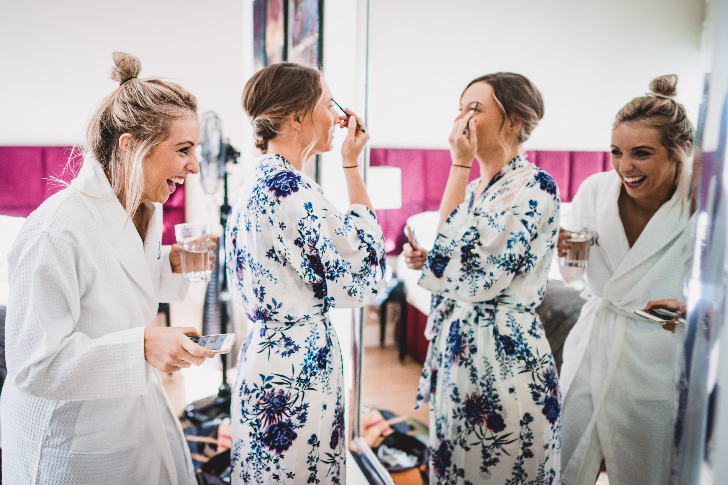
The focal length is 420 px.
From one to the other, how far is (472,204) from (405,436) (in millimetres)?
1033

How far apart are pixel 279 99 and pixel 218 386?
2.28 m

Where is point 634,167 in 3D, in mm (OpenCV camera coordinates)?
(494, -136, 770)

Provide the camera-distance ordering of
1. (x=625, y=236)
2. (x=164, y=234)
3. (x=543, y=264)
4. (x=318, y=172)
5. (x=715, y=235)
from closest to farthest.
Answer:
(x=715, y=235)
(x=625, y=236)
(x=543, y=264)
(x=318, y=172)
(x=164, y=234)

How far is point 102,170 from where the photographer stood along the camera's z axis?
955mm

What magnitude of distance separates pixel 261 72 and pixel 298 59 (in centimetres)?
128

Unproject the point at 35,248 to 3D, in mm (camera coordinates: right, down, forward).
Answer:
(-609, 11, 783)

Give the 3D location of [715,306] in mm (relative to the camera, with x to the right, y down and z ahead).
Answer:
(426, 78, 512)

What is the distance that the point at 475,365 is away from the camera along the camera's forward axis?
110 cm

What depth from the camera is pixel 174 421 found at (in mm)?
1110

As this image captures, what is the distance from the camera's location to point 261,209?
3.22 feet

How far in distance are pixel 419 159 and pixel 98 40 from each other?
64.3 inches

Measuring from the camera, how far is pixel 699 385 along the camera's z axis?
0.53 m

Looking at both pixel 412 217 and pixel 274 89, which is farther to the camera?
pixel 412 217

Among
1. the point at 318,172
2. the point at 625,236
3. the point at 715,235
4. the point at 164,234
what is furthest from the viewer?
the point at 164,234

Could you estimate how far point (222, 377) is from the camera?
2875 mm

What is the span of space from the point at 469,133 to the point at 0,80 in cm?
189

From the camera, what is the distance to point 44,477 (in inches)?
34.8

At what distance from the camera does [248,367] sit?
3.54ft

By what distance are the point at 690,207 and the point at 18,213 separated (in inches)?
89.0

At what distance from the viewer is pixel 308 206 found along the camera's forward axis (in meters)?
0.97

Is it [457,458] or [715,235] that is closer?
[715,235]

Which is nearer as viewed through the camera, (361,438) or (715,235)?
(715,235)
